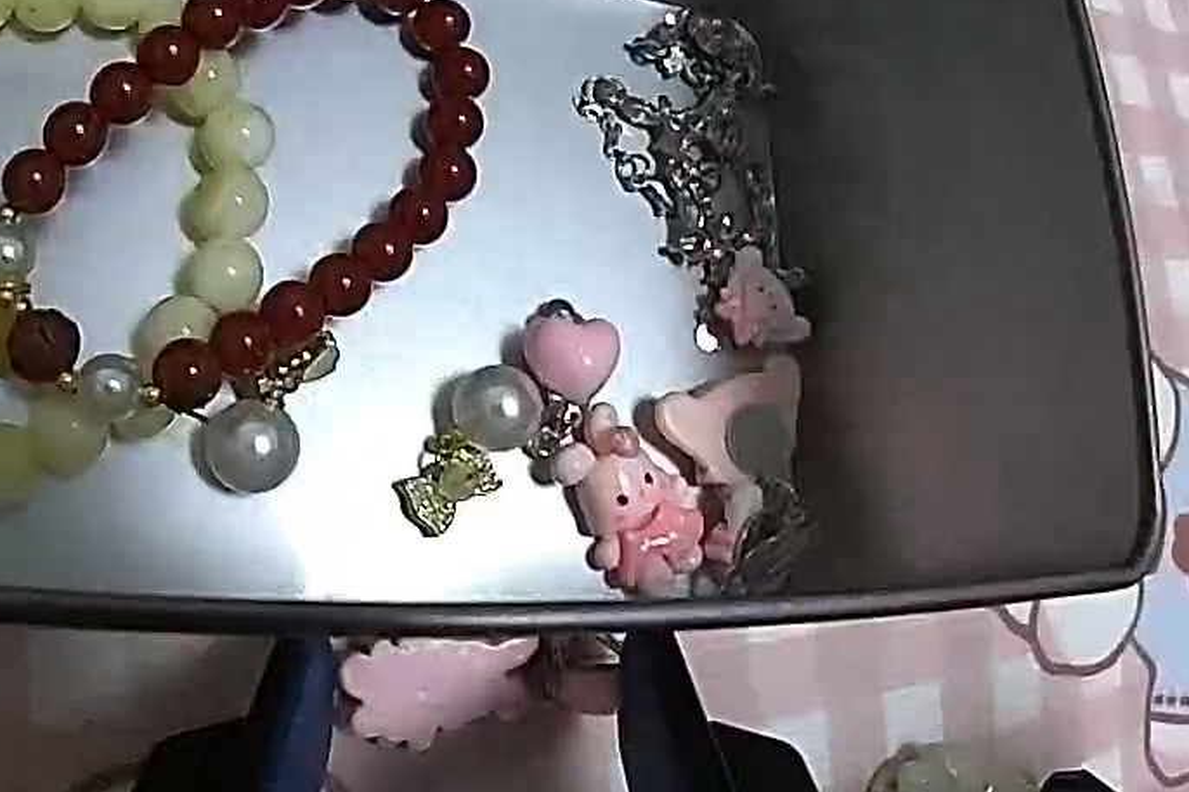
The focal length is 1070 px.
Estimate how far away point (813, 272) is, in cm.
15.0
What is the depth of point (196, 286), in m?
0.12
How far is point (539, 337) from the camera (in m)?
0.14
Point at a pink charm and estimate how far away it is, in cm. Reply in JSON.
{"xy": [640, 508], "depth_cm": 13.6}
